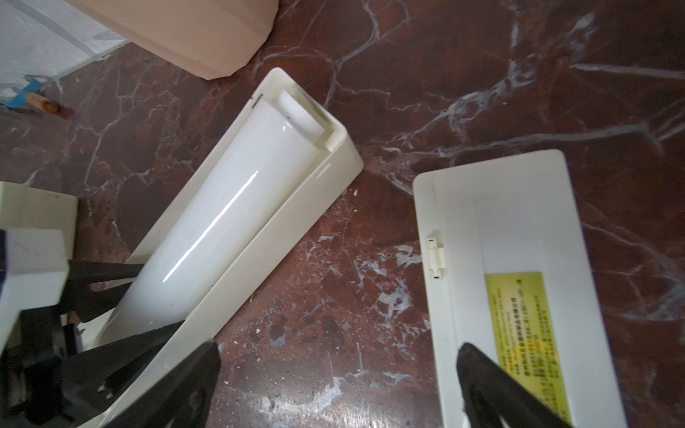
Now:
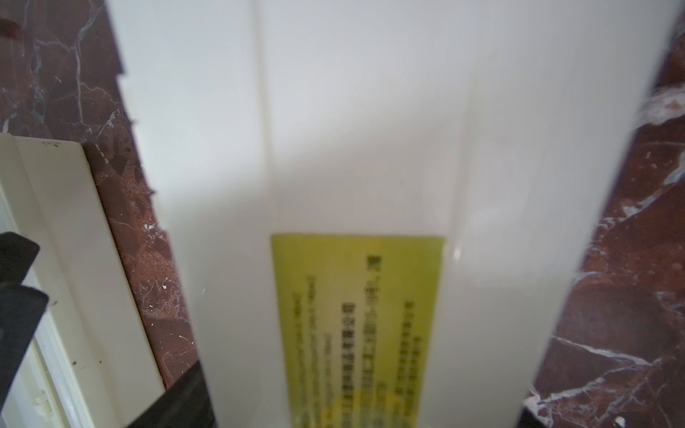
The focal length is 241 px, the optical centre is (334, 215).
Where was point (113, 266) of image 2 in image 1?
hidden
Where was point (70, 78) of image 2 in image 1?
[89, 152]
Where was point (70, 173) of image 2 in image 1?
[58, 219]
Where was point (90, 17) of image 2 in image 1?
[116, 118]
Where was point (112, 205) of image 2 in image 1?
[81, 249]
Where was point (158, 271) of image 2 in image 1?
hidden
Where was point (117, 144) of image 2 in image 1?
[102, 203]
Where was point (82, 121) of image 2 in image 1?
[85, 182]
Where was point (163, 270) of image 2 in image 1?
hidden
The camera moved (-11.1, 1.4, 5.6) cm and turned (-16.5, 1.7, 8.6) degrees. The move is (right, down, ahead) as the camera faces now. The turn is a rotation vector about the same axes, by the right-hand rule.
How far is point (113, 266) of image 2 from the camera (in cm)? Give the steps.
Match in image 1: hidden, so can't triangulate
Depth by eye ~ 30.5 cm
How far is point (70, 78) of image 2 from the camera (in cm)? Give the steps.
Match in image 1: (89, 152)
Lens distortion: small, but non-square pixels can throw off triangulation
Depth by eye ~ 28.8 cm
